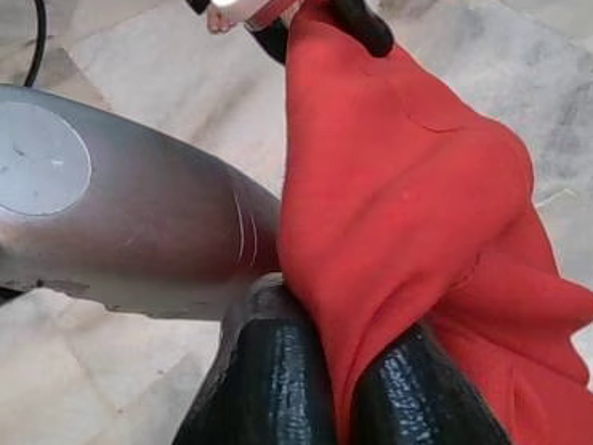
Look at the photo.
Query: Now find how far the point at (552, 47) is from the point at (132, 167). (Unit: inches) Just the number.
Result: 37.5
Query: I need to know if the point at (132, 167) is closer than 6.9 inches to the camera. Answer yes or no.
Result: No
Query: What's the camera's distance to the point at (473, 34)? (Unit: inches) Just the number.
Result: 43.7
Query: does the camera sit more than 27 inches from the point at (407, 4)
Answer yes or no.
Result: Yes
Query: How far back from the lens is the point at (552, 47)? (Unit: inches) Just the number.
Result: 41.6
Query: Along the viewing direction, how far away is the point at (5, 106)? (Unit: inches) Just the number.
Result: 9.8
